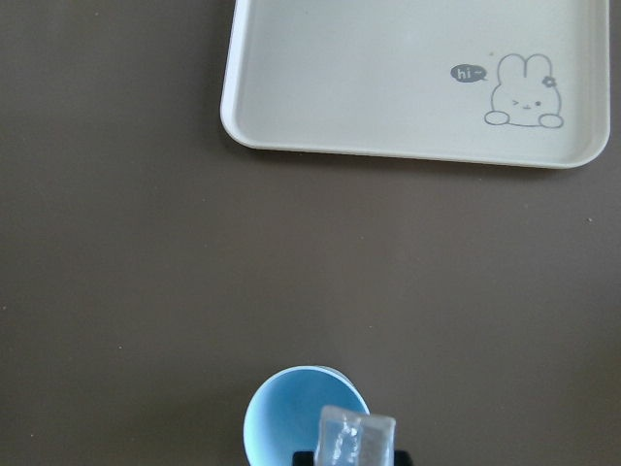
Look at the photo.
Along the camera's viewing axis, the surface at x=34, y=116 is 41.2 cm out.
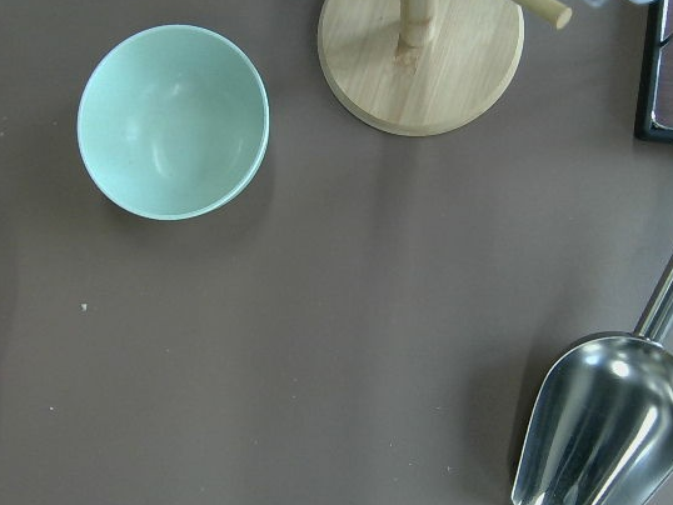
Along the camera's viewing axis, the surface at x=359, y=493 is 41.9 cm out.
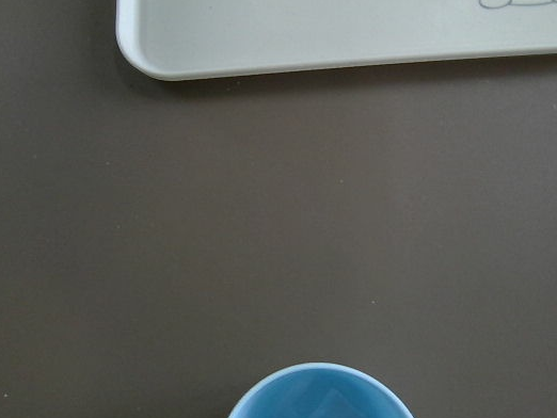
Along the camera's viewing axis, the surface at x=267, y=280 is 27.0 cm out.
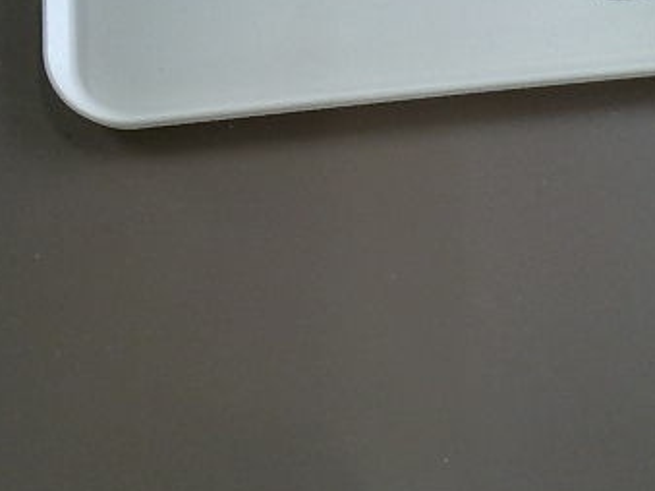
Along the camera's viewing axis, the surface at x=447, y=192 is 34.2 cm out.
